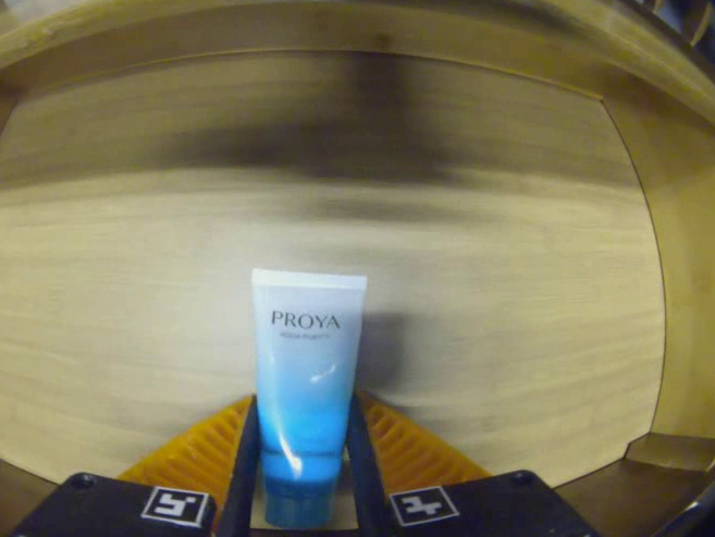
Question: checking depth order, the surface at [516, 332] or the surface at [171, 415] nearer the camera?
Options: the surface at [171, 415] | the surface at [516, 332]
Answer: the surface at [171, 415]

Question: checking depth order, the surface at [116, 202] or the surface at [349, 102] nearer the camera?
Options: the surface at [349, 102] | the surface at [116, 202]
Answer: the surface at [116, 202]

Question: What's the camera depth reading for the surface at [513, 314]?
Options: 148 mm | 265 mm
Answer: 148 mm

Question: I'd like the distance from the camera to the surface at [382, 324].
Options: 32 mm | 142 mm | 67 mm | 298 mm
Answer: 142 mm

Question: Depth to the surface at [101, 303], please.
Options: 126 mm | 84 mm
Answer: 126 mm

